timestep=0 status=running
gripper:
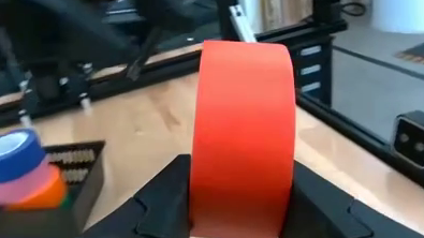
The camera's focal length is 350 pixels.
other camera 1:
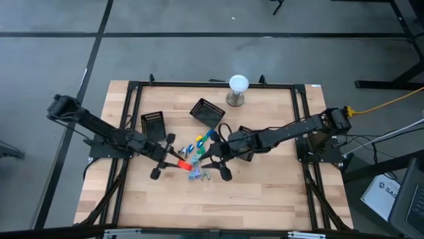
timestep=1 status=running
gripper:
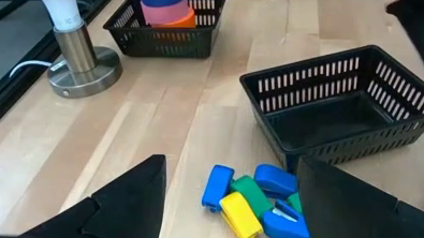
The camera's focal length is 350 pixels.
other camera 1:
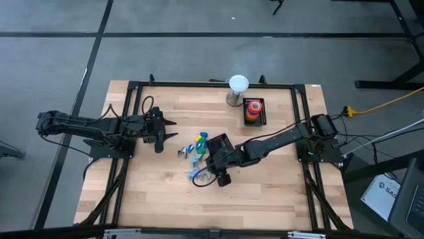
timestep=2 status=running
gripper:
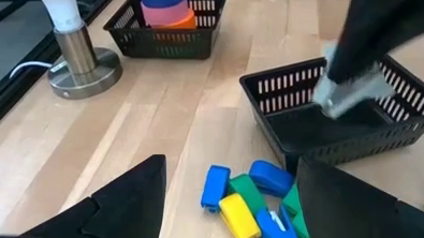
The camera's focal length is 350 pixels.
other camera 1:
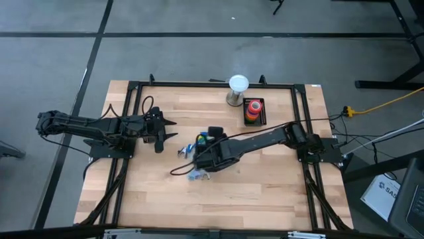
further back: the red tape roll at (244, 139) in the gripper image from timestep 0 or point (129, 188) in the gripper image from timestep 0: point (129, 188) in the gripper image from timestep 0
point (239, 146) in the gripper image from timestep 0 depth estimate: 4 inches
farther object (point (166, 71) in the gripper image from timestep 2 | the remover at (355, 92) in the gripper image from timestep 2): point (166, 71) in the gripper image from timestep 2
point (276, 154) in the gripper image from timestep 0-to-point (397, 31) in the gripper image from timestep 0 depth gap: 129 inches
